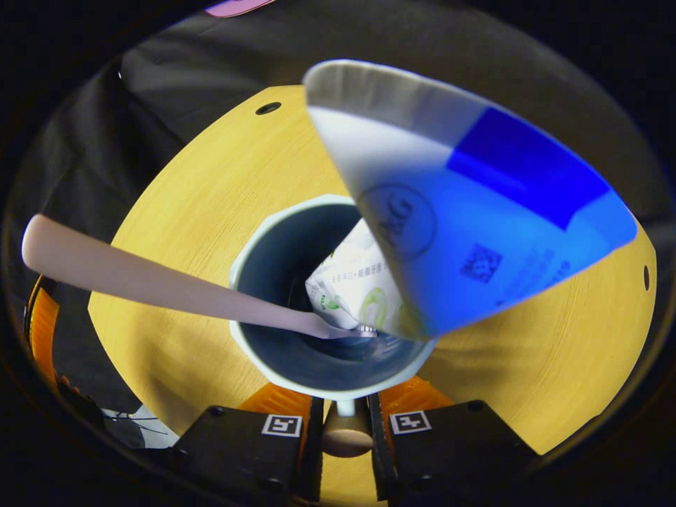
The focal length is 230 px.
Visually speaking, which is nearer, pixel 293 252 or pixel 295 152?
pixel 293 252

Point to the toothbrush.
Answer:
[139,275]

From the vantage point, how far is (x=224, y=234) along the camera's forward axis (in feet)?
0.767

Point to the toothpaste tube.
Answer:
[469, 211]

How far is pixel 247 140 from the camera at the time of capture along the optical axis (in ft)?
0.943

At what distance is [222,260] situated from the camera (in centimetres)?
22.3

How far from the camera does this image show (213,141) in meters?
0.303

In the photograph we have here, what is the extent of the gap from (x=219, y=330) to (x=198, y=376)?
7.5 centimetres

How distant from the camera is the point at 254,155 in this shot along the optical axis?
0.271 m

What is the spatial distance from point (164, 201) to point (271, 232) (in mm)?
313

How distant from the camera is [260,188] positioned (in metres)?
0.248

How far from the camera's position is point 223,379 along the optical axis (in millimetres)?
174

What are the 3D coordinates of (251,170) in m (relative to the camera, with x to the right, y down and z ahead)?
(-0.113, -0.124, 0.261)

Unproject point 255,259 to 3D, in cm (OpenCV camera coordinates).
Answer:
(-3.8, 0.3, 9.9)

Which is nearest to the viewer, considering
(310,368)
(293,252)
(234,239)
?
(310,368)

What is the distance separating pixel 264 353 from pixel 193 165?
0.356 metres

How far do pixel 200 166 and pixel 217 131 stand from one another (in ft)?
0.348

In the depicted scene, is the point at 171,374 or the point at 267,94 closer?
the point at 171,374

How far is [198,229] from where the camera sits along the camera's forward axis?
240 millimetres
